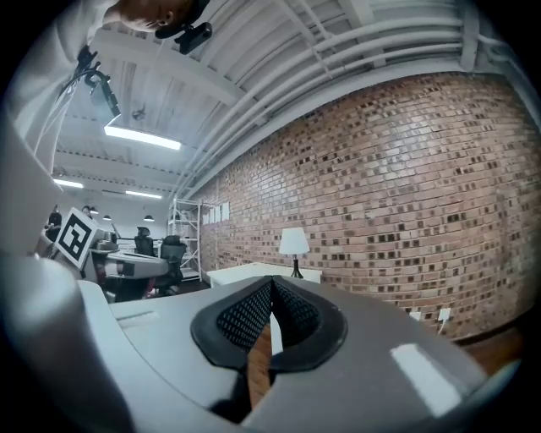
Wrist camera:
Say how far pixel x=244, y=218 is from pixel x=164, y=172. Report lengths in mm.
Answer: 3449mm
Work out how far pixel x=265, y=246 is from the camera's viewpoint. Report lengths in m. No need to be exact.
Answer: 1.43m
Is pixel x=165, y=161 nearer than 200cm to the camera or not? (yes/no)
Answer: no
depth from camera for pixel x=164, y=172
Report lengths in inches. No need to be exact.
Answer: 121in
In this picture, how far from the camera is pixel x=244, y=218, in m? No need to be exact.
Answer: 1.71m
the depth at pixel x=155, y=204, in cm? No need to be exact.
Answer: 396cm
